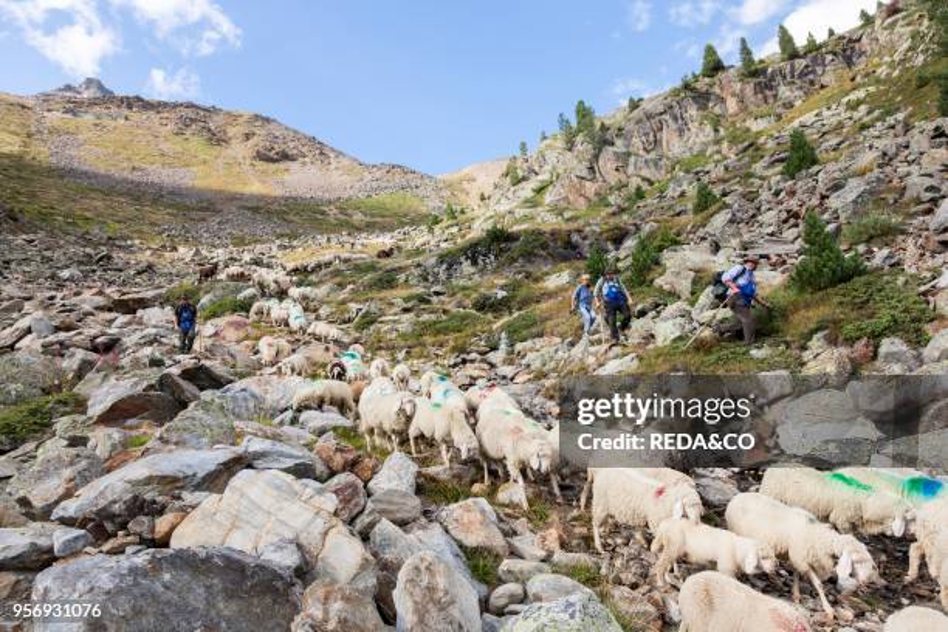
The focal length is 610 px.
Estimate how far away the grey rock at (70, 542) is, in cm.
546.1
